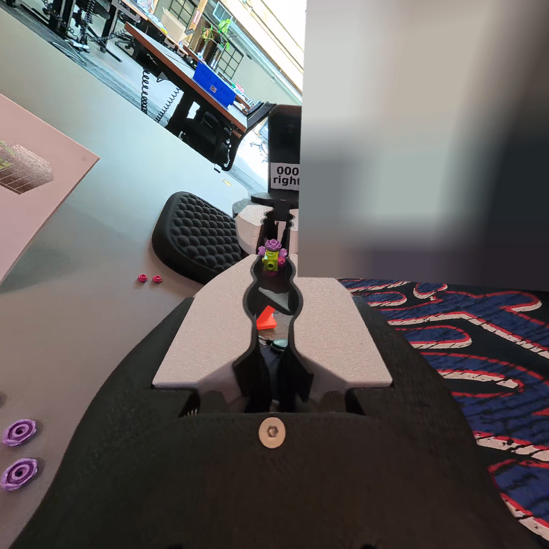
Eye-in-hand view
Query: Is pixel (160, 320) nearer to the camera than pixel (252, 29), or the other way round?
A: pixel (160, 320) B: pixel (252, 29)
Result: A
Query: Is pixel (119, 6) nearer to the camera than pixel (418, 321), or the other way round?
A: pixel (418, 321) B: pixel (119, 6)
Result: A
Query: Is pixel (229, 315) nearer to the camera than pixel (529, 331), or the other way round?
A: pixel (229, 315) B: pixel (529, 331)
Result: A
Query: What depth would a depth sensor at the camera report for pixel (15, 290)?
A: 9 cm B: 14 cm C: 3 cm D: 5 cm
Result: B
Query: Give the 3D distance separating pixel (418, 321) and pixel (160, 320).
A: 49 cm B: 107 cm C: 23 cm D: 231 cm
Result: C
Query: How far do you reckon pixel (15, 290) is from pixel (229, 315)?
A: 15 cm B: 22 cm
Result: A
Query: distance pixel (252, 29) and pixel (119, 6)
A: 210 cm B: 139 cm C: 92 cm D: 318 cm
Result: D
